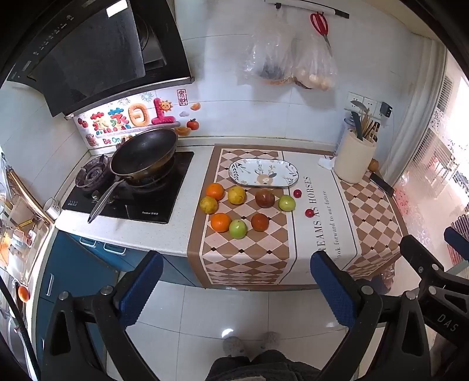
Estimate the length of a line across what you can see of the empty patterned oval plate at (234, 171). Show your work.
Physical size ≈ 28.5 cm
Edges: (228, 171), (298, 174)
Size in pixels = √((298 − 228)² + (174 − 171)²) = 70 px
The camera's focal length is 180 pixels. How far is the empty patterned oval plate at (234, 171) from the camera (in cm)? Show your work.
Distance from the camera = focal length × physical size / size in pixels = 180 × 28.5 / 70 = 73.3 cm
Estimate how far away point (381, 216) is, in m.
0.571
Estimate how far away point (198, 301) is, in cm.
108.9
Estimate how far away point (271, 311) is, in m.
1.036
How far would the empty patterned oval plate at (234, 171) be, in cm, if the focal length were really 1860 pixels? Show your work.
Distance from the camera = focal length × physical size / size in pixels = 1860 × 28.5 / 70 = 757.3 cm
